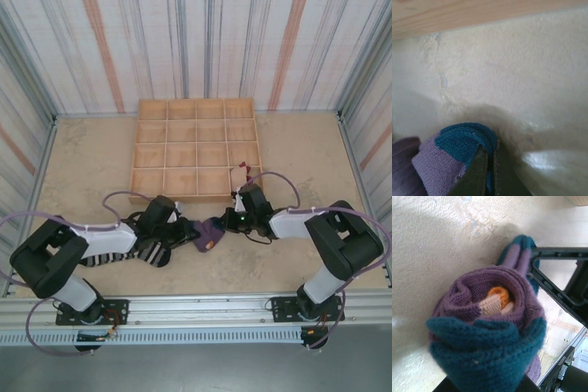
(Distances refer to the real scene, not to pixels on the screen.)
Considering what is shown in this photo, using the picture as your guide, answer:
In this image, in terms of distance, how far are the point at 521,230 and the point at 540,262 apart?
2.31 inches

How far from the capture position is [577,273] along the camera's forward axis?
0.462 ft

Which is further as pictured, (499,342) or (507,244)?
(507,244)

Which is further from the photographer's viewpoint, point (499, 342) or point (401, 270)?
point (401, 270)

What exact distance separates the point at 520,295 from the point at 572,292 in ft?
0.308

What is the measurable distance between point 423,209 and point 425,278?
36mm

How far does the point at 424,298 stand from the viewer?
0.294ft

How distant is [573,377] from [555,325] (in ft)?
0.489

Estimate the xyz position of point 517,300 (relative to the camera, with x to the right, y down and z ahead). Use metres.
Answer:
(0.013, 0.003, 0.073)

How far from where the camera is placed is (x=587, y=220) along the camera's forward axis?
1.015 feet

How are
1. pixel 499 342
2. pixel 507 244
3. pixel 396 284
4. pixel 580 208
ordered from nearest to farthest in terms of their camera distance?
1. pixel 499 342
2. pixel 396 284
3. pixel 507 244
4. pixel 580 208

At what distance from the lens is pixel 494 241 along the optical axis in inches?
4.87

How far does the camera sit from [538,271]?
0.129 metres

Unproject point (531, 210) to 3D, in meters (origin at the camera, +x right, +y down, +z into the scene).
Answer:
(0.040, -0.080, 0.153)

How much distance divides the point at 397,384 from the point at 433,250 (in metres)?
0.079

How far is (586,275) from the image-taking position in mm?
134

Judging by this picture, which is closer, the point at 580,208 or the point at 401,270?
the point at 401,270

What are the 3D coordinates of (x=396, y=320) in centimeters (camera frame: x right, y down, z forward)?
(-4.8, 1.3, 8.0)

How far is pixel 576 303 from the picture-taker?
13.7 centimetres

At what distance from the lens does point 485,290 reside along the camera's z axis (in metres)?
0.082

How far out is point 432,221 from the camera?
0.272ft

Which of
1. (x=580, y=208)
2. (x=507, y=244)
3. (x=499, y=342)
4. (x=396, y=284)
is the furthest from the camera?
(x=580, y=208)
